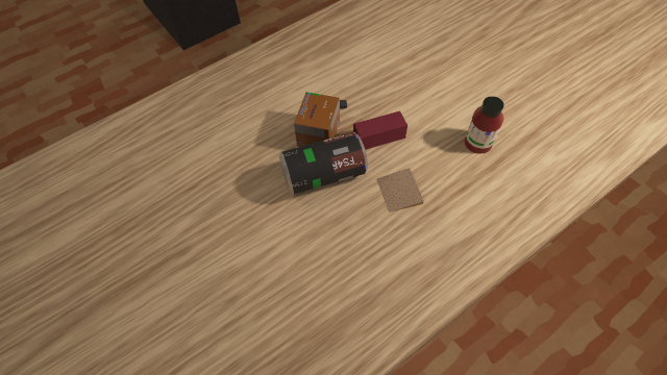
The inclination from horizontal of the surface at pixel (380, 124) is 0°.
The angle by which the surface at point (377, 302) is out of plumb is 90°.
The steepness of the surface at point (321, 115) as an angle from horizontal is 0°.
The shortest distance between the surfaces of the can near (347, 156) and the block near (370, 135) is 7 millimetres.
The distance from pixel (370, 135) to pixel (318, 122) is 85 millimetres.
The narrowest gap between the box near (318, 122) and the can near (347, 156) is 5 millimetres.
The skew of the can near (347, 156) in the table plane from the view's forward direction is 74°.
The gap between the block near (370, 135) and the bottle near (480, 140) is 95 millimetres.
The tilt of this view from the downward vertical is 32°.
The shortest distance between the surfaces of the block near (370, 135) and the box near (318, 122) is 29 millimetres.
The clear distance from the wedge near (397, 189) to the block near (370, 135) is 57 millimetres.
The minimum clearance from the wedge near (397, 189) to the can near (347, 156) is 22 millimetres.
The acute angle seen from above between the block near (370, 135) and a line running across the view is 18°.
